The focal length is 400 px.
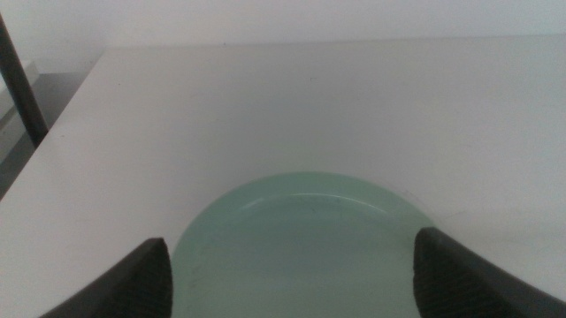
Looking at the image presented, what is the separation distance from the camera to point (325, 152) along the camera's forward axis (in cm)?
38.1

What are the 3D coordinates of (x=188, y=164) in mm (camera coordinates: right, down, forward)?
(-91, 4, 369)

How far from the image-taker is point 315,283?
0.261 meters

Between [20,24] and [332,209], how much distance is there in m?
0.544

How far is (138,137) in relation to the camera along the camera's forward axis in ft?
1.330

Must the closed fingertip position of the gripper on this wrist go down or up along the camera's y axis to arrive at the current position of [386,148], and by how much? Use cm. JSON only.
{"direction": "up", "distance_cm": 4.0}

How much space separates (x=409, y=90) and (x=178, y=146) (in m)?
0.276

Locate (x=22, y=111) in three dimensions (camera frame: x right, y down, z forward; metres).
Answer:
(-0.266, -0.049, 0.403)

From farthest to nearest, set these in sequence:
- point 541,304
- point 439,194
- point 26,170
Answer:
point 26,170
point 439,194
point 541,304

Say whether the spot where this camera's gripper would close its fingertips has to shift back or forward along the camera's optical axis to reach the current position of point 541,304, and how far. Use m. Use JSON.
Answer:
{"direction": "back", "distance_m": 0.044}

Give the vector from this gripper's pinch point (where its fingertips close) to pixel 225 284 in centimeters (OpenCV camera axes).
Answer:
(-4.4, 5.2, 14.1)

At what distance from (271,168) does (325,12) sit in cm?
32.2

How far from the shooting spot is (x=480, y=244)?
0.937 ft

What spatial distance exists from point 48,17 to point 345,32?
42.8 centimetres

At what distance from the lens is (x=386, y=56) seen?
0.564m

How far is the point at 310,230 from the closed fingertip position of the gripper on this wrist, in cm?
18.1

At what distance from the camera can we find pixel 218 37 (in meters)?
0.598

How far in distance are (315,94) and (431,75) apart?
0.158 metres

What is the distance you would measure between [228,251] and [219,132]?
0.163 meters

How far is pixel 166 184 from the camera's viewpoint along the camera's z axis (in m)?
0.347

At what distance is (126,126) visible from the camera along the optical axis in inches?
16.65

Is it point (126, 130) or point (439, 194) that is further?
point (126, 130)

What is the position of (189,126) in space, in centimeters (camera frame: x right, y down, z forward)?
(-10.3, -3.6, 42.1)

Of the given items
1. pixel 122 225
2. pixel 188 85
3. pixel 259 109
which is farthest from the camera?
pixel 188 85

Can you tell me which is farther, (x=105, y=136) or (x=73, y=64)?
(x=73, y=64)

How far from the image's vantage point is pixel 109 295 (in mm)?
83

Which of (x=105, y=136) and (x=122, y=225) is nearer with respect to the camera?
(x=122, y=225)
